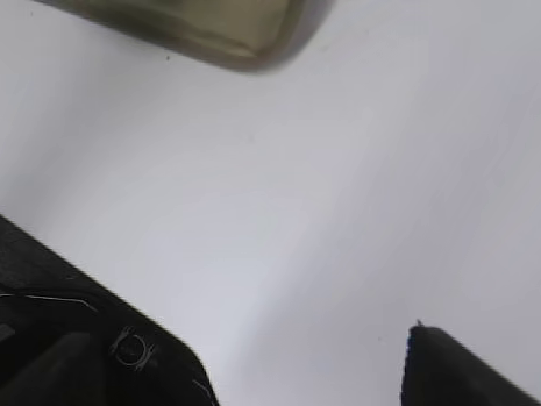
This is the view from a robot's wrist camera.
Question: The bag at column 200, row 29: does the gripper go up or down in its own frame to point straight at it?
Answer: up

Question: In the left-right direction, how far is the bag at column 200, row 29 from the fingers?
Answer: left 3.0 centimeters

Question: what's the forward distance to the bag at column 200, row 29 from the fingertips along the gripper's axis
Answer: 31.6 centimeters

